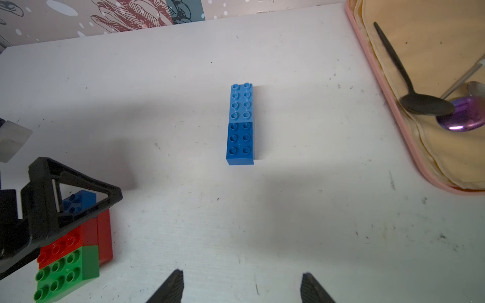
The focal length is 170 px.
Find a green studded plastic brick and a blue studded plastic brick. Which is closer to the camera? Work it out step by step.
Green studded plastic brick: pixel (74, 269), depth ≈ 16.7 cm
Blue studded plastic brick: pixel (241, 91), depth ≈ 22.1 cm
Depths: 16.7 < 22.1
Closer: green studded plastic brick
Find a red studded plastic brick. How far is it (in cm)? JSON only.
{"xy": [83, 236], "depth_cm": 17.9}
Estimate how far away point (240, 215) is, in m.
0.199
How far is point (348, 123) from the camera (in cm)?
21.3
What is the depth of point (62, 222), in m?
0.146
